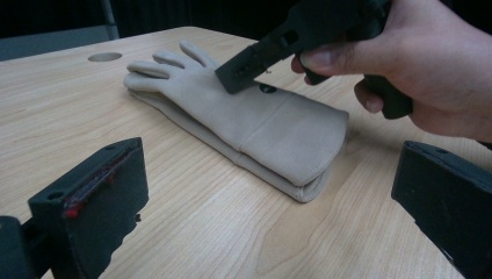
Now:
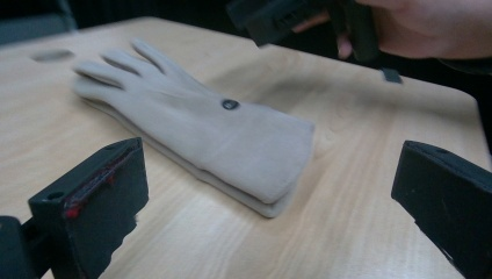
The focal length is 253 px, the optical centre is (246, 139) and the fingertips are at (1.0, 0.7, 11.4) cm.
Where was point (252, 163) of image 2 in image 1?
[285, 147]
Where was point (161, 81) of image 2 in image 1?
[203, 72]
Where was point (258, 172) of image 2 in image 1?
[291, 156]
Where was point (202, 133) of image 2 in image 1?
[240, 116]
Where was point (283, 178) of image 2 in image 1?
[315, 163]
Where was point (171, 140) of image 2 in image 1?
[212, 122]
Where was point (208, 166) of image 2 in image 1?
[245, 149]
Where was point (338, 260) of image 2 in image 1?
[368, 246]
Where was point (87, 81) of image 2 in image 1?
[137, 75]
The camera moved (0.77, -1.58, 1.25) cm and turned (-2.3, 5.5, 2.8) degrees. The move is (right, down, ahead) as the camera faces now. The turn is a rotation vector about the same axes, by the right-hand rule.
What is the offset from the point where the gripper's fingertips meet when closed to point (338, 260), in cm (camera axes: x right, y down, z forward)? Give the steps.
Same point in image 1: (368, 246)
Lens distortion: small
Corrected for the turn = (368, 246) rotated by (2.3, -5.5, -2.8) degrees = (342, 225)
Disparity in y = 225 - 260 = -35 px
Pixels from centre = 225 - 139 = 86 px
Depth = (focal length * move down - pixels from centre * move ahead) / disparity = (253 * (-1.58) - 86 * 1.25) / (-35) = (-399.74 - 107.5) / (-35) = -507.24 / (-35) = 14.5 cm
Right of the camera = (x - centre x) * depth / focal length = (338 - 246) * 14.5 / 253 = 5.3 cm
Down from the camera = (y - centre y) * depth / focal length = (260 - 139) * 14.5 / 253 = 6.9 cm
From the fingertips = (right, down, depth) - fingertips = (5.3, 6.9, 14.5) - (1.0, 0.7, 11.4) = (4.3, 6.2, 3.1) cm
Between the fingers? no
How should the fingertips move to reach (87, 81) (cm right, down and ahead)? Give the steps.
Same point in image 1: (137, 75)
Lens distortion: small, but the shift is too small to rely on once the turn is undone
Estimated depth: about 24.6 cm
Right of the camera: about -15.6 cm
Down from the camera: about -5.7 cm
From the fingertips = (right, down, depth) - fingertips = (-15.6, -5.7, 24.6) - (1.0, 0.7, 11.4) = (-16.6, -6.4, 13.2) cm
Between the fingers? no
